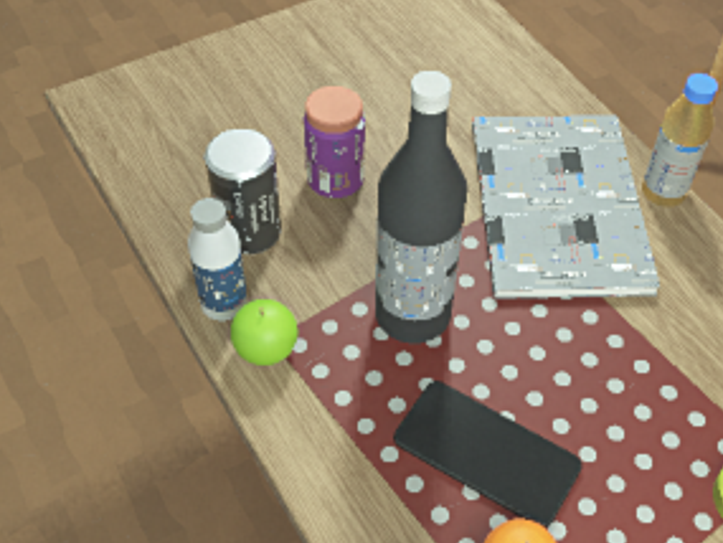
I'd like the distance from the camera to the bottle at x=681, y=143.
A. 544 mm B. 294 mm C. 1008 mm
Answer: C. 1008 mm
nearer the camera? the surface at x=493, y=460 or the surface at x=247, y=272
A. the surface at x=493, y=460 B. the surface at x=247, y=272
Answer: A. the surface at x=493, y=460
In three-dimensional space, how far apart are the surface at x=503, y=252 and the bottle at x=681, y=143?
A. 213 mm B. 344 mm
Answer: A. 213 mm
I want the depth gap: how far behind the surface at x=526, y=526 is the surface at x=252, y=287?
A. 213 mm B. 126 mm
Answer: A. 213 mm
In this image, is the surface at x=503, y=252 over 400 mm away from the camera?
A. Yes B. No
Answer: A. Yes
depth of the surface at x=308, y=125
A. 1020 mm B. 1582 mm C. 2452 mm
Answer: A. 1020 mm
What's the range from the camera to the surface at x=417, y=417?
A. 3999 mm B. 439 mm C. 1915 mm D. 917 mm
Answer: D. 917 mm
